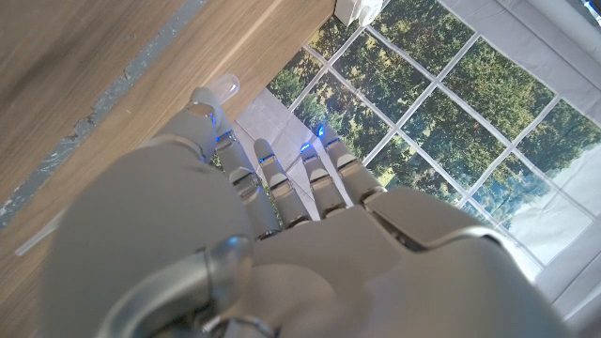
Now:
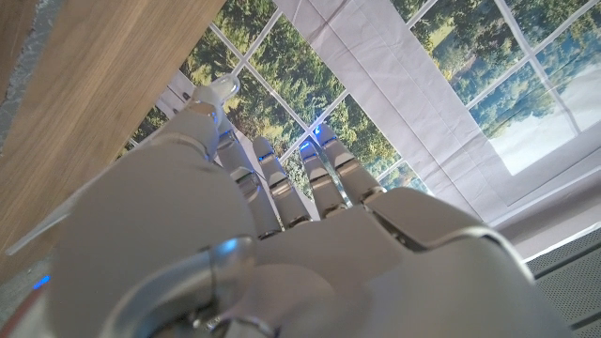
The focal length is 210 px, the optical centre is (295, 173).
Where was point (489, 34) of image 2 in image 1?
[426, 180]
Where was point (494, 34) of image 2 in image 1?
[430, 180]
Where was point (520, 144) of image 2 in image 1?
hidden
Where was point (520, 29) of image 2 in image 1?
[450, 177]
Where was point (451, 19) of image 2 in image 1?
[390, 169]
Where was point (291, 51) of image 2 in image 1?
hidden
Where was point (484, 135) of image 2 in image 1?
hidden
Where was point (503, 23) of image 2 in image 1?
[434, 172]
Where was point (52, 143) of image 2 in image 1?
out of view
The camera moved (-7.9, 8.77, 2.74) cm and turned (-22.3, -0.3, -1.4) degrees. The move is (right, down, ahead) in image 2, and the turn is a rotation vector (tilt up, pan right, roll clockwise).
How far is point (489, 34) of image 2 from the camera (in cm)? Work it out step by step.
Match in image 1: (426, 180)
Lens distortion: small, but non-square pixels can throw off triangulation
Depth ≈ 39.0 cm
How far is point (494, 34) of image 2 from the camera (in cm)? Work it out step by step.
Match in image 1: (430, 180)
Lens distortion: small, but non-square pixels can throw off triangulation
Depth ≈ 38.9 cm
